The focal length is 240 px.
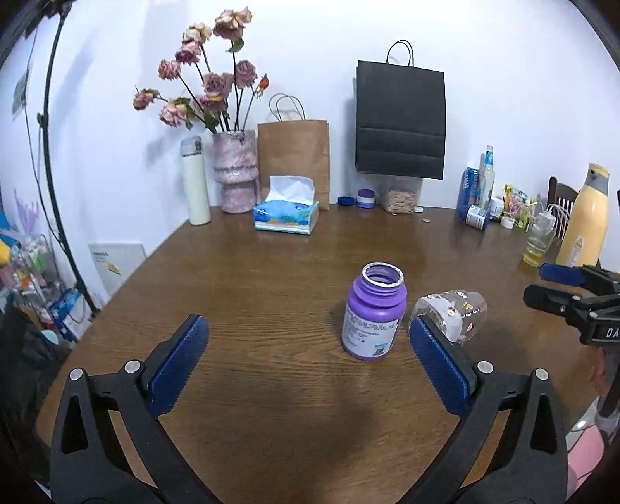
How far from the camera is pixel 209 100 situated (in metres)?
0.451

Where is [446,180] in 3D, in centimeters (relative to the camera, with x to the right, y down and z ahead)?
(49.5, -23.8, 73.4)

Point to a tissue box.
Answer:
(286, 215)

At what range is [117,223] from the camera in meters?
0.798

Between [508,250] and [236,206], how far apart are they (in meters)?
0.786

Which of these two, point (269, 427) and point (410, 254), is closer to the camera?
point (269, 427)

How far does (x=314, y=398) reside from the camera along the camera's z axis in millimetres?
201

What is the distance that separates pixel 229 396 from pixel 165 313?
6.82 inches

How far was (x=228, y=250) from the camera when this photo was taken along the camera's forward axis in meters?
0.477

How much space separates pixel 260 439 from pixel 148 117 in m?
0.949

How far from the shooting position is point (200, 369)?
22.3 centimetres

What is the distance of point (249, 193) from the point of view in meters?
0.678

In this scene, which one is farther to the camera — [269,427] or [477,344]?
[477,344]

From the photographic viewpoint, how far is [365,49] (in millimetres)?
541

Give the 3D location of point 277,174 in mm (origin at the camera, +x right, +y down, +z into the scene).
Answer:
(-92, -211, 678)

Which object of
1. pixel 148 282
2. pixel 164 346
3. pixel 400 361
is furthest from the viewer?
pixel 148 282

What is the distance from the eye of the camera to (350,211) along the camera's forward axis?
69.4 cm

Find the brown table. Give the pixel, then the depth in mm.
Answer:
(271, 271), 406 mm

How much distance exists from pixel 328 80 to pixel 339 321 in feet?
2.202

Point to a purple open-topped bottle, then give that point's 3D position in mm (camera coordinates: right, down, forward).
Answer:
[374, 315], at (62, 65, 212)

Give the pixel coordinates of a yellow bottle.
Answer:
(582, 216)
